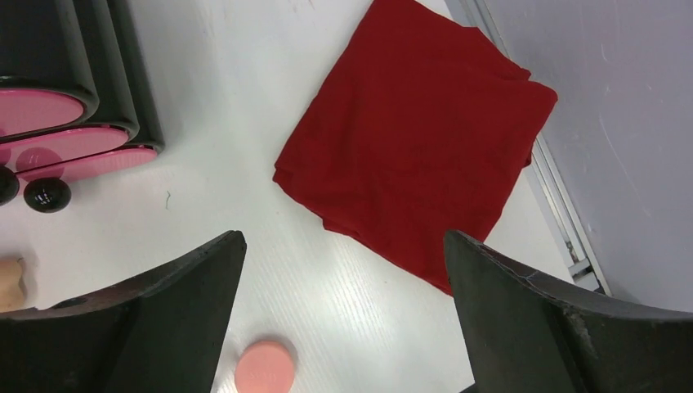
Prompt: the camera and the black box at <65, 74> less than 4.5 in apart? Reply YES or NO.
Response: NO

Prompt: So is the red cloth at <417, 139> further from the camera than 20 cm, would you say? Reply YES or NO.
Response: YES

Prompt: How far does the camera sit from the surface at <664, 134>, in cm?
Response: approx. 32.7 cm

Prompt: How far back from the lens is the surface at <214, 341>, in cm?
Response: approx. 11.7 cm

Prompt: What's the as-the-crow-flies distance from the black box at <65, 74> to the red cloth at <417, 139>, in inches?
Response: approx. 11.0 in

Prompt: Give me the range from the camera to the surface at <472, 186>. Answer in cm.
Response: approx. 36.0 cm

